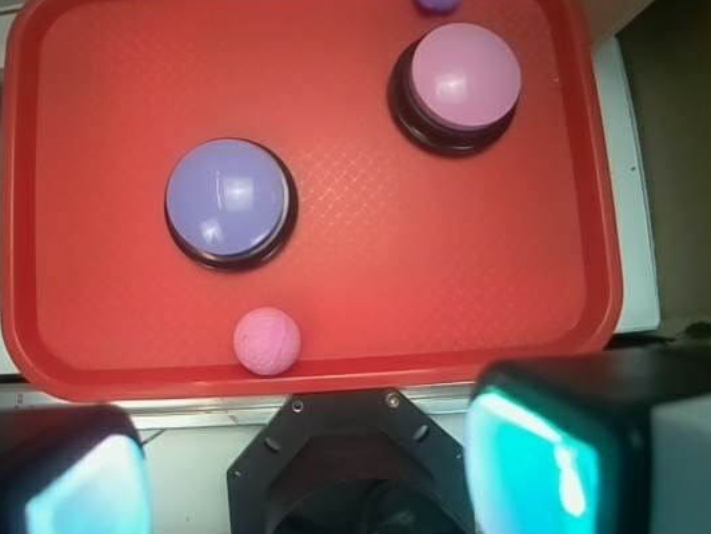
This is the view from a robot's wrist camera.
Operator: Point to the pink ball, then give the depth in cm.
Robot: x=267, y=341, 24.8 cm
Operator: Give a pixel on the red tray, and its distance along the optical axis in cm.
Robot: x=335, y=279, 29.1 cm
